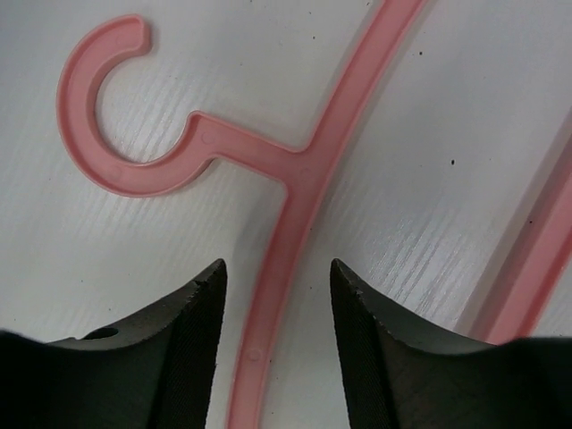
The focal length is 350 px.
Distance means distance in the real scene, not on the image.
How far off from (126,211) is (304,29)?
114 millimetres

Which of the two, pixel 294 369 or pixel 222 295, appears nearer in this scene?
pixel 222 295

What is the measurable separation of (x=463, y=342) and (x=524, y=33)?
0.135 m

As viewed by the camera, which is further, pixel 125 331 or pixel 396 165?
pixel 396 165

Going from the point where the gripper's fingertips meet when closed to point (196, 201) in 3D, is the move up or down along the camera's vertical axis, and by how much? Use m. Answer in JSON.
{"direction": "up", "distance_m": 0.027}

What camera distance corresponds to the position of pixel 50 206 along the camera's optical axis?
0.169 meters

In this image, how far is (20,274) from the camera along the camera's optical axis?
0.175 m

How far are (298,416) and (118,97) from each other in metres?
0.172

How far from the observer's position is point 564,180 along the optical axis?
14.0 centimetres

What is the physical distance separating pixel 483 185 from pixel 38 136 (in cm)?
20.3

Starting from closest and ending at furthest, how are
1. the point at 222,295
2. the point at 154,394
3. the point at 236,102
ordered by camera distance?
the point at 154,394 < the point at 222,295 < the point at 236,102

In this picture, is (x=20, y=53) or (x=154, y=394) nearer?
(x=154, y=394)

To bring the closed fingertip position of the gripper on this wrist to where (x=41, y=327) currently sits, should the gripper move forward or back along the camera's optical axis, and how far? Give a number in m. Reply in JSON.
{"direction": "forward", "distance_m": 0.028}

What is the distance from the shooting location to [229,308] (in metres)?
0.164

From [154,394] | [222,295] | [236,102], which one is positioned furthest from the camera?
[236,102]

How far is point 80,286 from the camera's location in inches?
6.76

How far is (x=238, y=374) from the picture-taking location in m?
0.162

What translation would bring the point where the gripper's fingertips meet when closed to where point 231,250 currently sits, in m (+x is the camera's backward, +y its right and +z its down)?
(-0.012, -0.021, -0.005)

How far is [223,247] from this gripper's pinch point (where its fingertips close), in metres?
0.028

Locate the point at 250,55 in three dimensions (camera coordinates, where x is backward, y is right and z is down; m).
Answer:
(-0.151, -0.015, -0.070)

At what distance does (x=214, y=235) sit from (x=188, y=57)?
0.262 feet

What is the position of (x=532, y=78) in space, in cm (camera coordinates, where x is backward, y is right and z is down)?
(-13.9, 9.9, -5.6)

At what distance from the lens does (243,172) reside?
0.514ft

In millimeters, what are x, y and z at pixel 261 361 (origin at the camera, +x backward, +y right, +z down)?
(-160, -11, 66)

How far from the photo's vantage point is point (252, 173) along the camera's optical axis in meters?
0.156

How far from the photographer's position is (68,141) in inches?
6.33

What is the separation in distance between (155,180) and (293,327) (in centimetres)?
9.3
